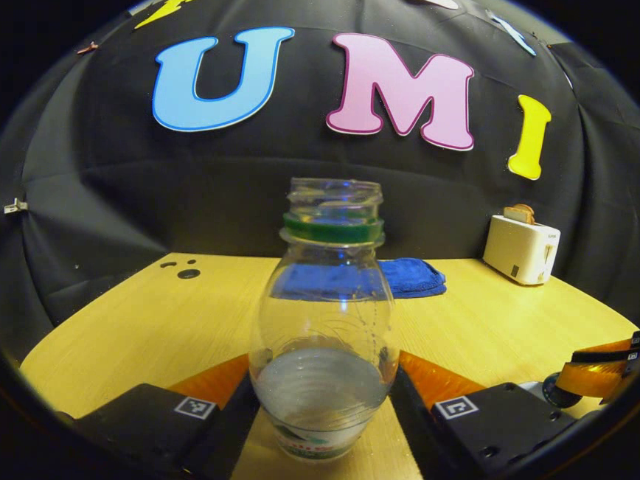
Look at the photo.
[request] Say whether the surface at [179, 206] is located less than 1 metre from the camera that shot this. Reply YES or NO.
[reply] YES
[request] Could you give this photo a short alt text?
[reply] A robot gripper's view of an open bottle on a table, with a toaster and colourful letters on a dark backdrop behind it.
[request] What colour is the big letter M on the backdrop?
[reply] Pink
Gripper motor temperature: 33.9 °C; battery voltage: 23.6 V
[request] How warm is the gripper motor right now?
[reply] The gripper motor is at 33.9 °C.
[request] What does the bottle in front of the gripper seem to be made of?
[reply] Clear plastic
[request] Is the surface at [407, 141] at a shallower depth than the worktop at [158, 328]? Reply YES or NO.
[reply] NO
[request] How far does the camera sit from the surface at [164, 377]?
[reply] 0.166 metres
